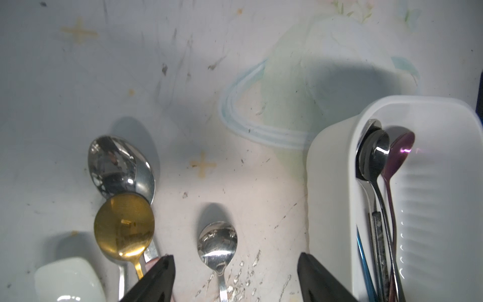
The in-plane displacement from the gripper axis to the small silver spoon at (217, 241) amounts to 16 mm left and 32 mm down.
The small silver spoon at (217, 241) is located 49 mm from the end effector's fingertips.
